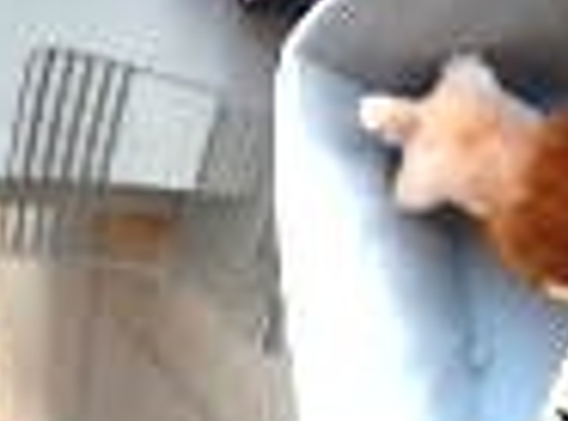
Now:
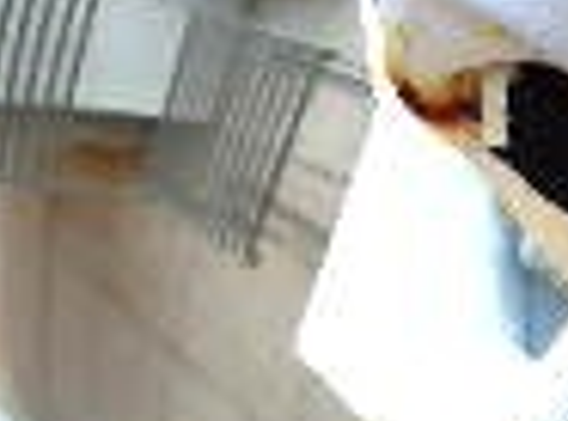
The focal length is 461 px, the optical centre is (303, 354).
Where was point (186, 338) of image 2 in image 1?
[218, 401]
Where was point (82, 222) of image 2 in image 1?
[125, 280]
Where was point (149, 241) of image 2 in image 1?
[187, 304]
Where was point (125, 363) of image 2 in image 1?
[160, 419]
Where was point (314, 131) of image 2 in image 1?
hidden
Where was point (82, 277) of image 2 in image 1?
[123, 333]
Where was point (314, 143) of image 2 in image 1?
hidden
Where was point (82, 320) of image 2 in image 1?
[122, 373]
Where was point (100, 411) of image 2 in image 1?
out of view
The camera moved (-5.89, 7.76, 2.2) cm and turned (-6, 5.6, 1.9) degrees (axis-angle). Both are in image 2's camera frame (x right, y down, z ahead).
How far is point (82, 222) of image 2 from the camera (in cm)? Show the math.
Match in image 1: (125, 280)
Lens distortion: too large to triangulate
Depth ≈ 215.5 cm
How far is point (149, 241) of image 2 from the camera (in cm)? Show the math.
Match in image 1: (187, 304)
Lens distortion: too large to triangulate
Depth ≈ 182.3 cm
